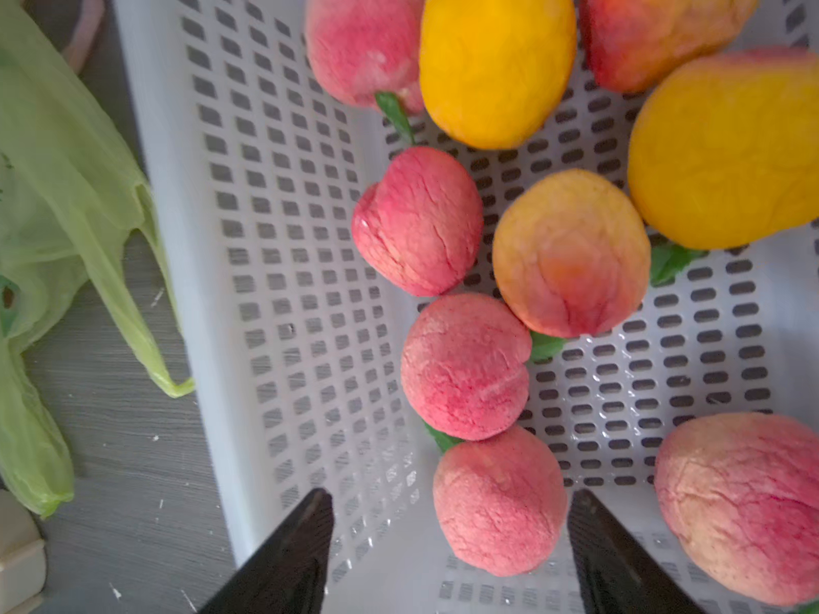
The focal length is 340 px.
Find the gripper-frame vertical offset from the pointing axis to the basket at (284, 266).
up: 35 mm
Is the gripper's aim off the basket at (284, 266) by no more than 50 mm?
no
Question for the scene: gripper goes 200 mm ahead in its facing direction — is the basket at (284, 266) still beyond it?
no
